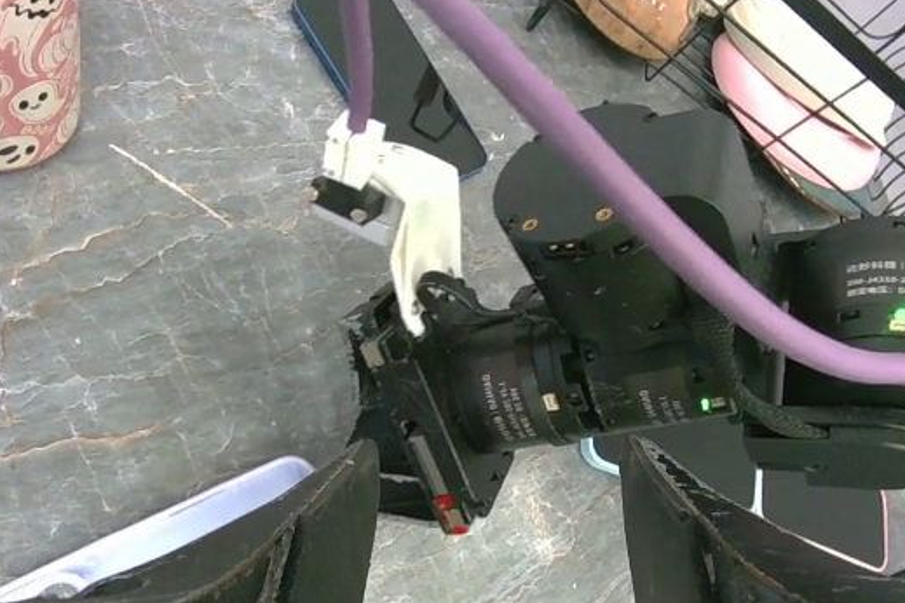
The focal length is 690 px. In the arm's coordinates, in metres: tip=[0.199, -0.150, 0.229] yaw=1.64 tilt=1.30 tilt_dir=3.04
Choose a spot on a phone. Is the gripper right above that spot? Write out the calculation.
Phone: pixel (417, 108)
Spot straight below the gripper: (272, 556)
Error right in the image ≈ 0.056 m
Error up in the image ≈ 0.285 m
Image right, in the arm's axes = (cos(yaw), sin(yaw)) = (cos(1.64), sin(1.64)) = (-0.069, 0.998)
Image up, in the arm's axes = (-sin(yaw), cos(yaw)) = (-0.998, -0.069)
Move = error right * image right + error up * image up = 0.056 * (-0.069, 0.998) + 0.285 * (-0.998, -0.069) = (-0.288, 0.036) m
New position = tip + move = (0.199, -0.150) + (-0.288, 0.036) = (-0.089, -0.114) m
Distance to move = sqrt((-0.288)^2 + 0.036^2) = 0.290 m
Lined up (within 0.02 m)? 0.290 >= 0.02, so no
